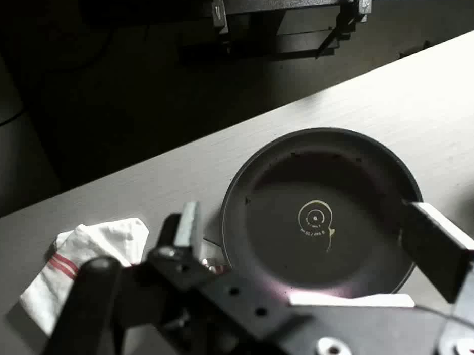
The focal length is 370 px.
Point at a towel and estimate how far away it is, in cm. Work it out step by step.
Pixel: (113, 238)
Edge pixels: (24, 309), (135, 218)
Size in pixels = √((135 − 24)² + (309 − 218)²) = 144 px
Physical size ≈ 26.3 cm
Depth = focal length × physical size / size in pixels = 370 × 26.3 / 144 = 67.6 cm
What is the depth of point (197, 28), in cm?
147.0
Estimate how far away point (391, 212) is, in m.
0.598
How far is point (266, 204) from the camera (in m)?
0.621
